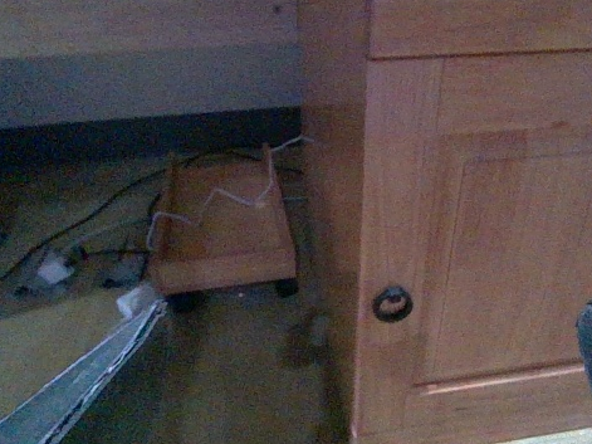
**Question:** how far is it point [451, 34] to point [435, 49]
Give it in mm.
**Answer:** 16mm

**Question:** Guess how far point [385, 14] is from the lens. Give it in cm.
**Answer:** 34.3cm

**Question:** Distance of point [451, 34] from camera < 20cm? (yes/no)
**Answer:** No

